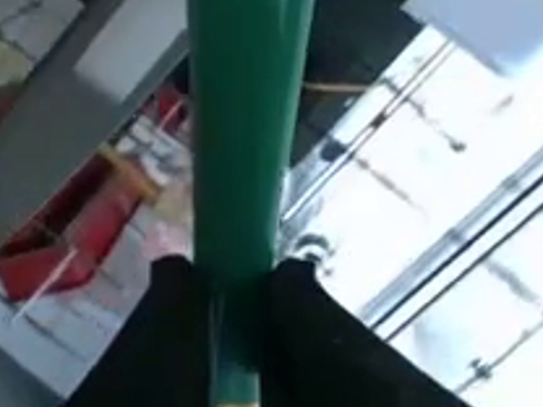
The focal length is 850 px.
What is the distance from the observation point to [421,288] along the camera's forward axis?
11.440ft

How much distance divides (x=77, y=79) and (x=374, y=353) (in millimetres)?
92

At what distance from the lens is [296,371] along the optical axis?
0.08 meters

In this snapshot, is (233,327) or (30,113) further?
(30,113)

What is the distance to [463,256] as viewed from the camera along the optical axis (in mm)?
3409

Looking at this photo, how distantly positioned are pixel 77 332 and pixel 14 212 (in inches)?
139.16

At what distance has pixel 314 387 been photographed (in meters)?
0.07

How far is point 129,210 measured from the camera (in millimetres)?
3677

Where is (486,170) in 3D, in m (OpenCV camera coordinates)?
(0.769, -0.126, 3.240)

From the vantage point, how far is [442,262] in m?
3.43

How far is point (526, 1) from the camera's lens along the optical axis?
289.4cm

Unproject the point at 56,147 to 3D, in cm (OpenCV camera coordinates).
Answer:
(-4.2, -1.1, 15.9)

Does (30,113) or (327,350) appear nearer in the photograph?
(327,350)

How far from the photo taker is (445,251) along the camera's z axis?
3407 mm

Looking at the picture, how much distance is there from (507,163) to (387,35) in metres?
0.91

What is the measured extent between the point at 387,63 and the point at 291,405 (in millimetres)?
2542
